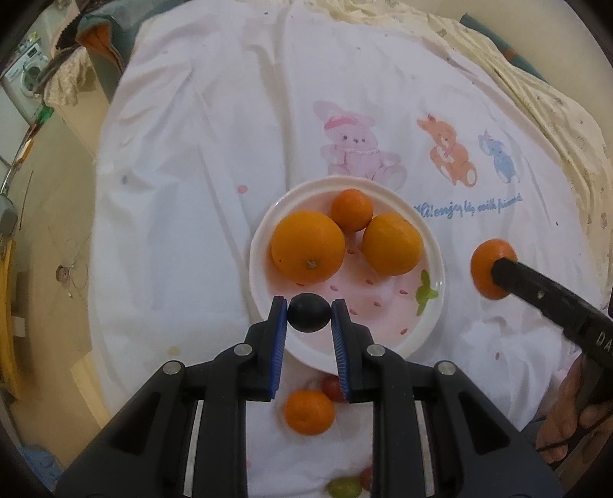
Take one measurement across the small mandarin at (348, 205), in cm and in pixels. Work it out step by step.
Physical span ≈ 4.1 cm
Endpoints: (338, 193), (366, 226)
Span in the image = sqrt((366 - 338)^2 + (226 - 193)^2) = 43 px
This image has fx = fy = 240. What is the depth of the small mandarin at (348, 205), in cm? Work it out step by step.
Depth = focal length * physical span / span in the image = 240 * 4.1 / 43 = 22.9 cm
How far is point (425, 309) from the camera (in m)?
0.213
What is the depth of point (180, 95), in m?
0.248
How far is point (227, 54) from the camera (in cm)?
30.1
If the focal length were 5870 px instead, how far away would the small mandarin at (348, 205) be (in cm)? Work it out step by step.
Depth = focal length * physical span / span in the image = 5870 * 4.1 / 43 = 559.7 cm
